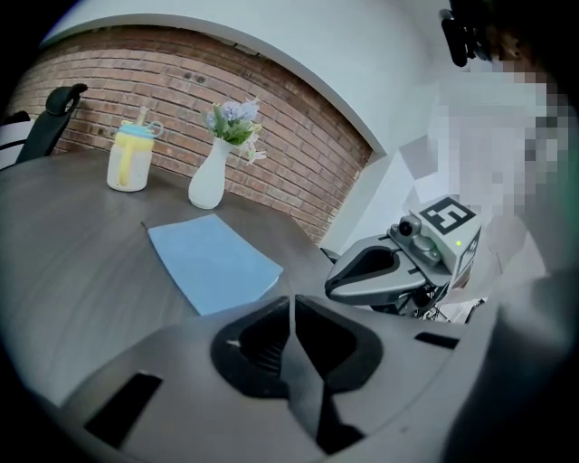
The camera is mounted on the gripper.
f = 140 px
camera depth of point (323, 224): 38.4 inches
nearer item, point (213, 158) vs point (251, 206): point (213, 158)
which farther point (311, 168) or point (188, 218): point (311, 168)
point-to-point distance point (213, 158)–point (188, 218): 7.0 inches
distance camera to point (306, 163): 28.3 inches
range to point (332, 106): 23.5 inches
